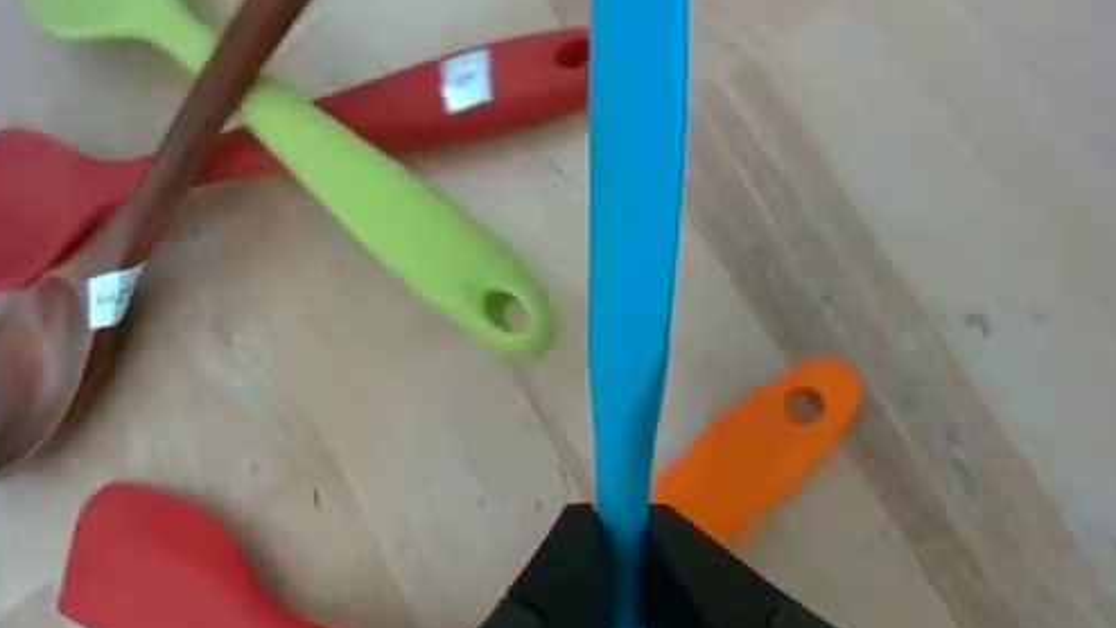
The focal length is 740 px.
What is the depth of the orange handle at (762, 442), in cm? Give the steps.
Physical size ~ 1.7 cm
Endpoints: (729, 409), (801, 481)
Apparent size = sqrt((801 - 729)**2 + (481 - 409)**2) = 102 px
Distance from the camera = focal length * physical size / apparent size = 740 * 1.7 / 102 = 12.3 cm
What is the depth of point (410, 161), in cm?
15.7
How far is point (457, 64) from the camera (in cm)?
14.5
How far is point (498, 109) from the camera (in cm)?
14.4
